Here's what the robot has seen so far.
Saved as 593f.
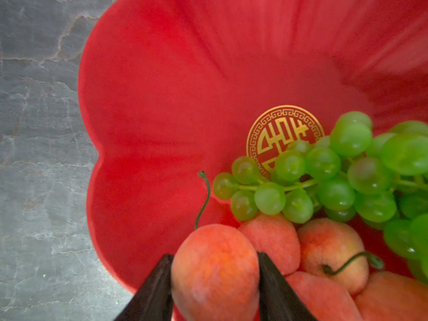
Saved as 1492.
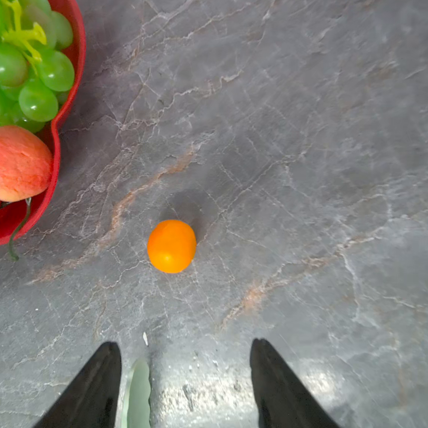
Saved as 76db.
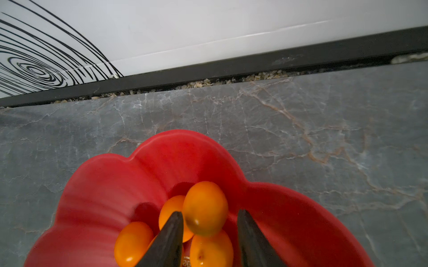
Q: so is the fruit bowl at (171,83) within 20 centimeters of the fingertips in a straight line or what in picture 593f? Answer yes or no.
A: Yes.
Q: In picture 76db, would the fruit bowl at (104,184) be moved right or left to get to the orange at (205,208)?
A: Right.
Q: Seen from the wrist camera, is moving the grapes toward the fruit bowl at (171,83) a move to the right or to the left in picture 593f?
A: Left.
